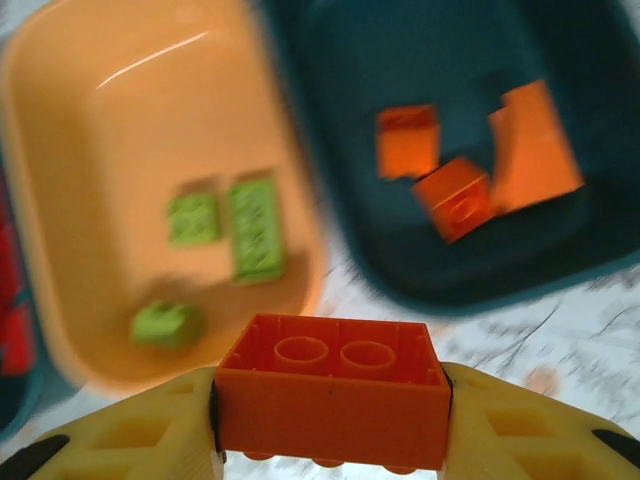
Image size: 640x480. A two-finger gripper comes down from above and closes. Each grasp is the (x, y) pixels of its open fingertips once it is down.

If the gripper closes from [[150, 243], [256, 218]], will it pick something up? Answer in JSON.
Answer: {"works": true}

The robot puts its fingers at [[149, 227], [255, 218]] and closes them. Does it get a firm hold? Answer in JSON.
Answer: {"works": true}

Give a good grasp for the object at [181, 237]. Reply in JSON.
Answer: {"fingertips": [[165, 229], [238, 215]]}

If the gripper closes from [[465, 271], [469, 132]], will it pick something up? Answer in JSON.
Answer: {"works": false, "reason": "blocked"}

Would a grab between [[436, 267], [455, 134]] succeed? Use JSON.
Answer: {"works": false, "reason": "blocked"}

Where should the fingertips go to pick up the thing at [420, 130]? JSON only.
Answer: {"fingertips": [[497, 234], [499, 91]]}

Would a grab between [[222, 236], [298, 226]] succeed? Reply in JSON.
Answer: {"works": false, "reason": "blocked"}

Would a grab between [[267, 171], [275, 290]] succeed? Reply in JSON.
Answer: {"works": true}

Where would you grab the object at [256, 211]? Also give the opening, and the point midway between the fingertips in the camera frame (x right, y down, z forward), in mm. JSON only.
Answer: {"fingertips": [[252, 168], [266, 296]], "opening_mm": 87, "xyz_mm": [-43, -5, 264]}

